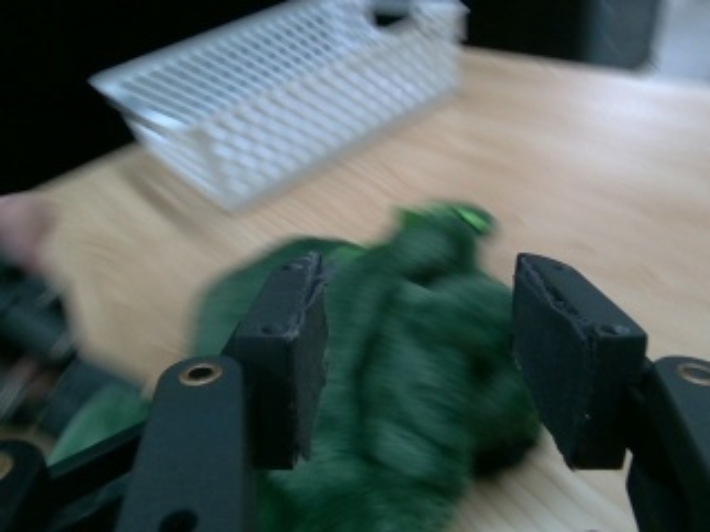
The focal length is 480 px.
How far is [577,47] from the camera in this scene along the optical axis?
4.251 feet

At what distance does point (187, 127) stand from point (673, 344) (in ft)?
1.05

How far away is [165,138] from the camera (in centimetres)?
40.9

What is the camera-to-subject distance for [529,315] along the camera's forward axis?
0.09 metres

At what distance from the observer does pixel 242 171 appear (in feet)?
1.23

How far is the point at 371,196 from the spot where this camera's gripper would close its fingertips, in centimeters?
26.7

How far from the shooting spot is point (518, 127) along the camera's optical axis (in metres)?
0.41

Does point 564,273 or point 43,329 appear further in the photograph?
point 43,329

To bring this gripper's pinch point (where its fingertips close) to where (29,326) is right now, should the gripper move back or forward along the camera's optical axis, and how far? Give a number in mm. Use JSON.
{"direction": "forward", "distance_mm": 61}

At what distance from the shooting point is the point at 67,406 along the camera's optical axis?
163 millimetres

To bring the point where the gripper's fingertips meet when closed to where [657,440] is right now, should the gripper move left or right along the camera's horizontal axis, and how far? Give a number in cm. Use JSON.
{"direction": "right", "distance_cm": 2.6}

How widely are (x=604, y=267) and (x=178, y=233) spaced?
0.30 m

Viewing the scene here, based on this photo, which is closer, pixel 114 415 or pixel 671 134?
pixel 114 415

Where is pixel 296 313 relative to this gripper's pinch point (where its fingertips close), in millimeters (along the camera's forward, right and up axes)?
(-33, -24, -1)

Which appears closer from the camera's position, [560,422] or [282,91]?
[560,422]

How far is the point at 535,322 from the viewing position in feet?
0.29

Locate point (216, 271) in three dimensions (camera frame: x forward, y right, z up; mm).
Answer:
(338, -95, -4)

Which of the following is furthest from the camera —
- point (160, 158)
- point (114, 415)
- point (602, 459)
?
point (160, 158)

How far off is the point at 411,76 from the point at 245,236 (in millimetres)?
210

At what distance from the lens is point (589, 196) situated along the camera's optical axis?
31.6 centimetres

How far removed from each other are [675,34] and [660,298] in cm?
219.7

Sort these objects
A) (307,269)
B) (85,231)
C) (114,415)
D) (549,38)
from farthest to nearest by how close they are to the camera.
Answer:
(549,38)
(85,231)
(114,415)
(307,269)

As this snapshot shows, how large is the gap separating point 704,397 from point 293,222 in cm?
32.3

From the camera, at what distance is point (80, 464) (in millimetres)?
64

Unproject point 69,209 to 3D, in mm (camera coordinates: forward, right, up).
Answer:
(458, -263, 52)

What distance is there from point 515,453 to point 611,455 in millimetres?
135

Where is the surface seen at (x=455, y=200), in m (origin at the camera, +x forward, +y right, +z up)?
(0.343, 0.073, 0.047)
